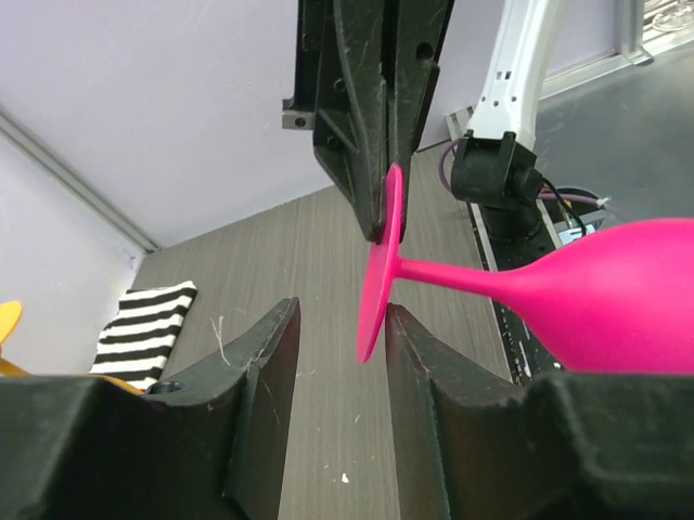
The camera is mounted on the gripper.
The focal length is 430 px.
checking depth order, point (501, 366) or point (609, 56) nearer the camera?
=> Should be point (501, 366).
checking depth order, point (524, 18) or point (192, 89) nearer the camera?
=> Should be point (524, 18).
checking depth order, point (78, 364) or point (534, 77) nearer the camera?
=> Should be point (534, 77).
